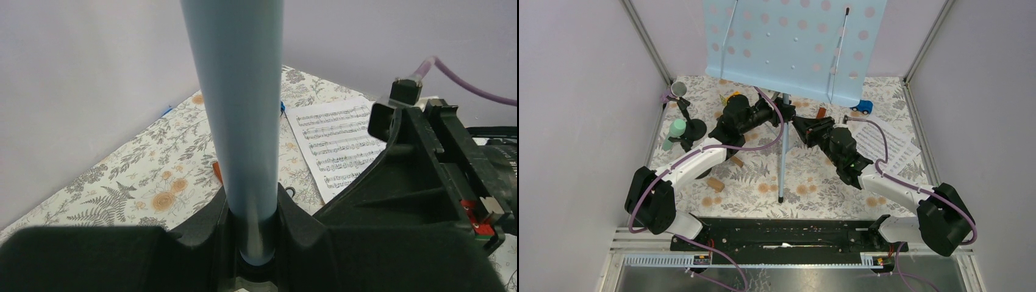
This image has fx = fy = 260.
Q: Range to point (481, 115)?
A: 602 millimeters
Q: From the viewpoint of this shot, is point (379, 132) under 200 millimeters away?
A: No
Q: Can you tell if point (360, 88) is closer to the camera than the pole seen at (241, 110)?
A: No
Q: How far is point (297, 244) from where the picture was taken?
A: 63 millimeters
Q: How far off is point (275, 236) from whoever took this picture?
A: 108 millimeters
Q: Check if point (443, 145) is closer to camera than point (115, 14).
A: Yes
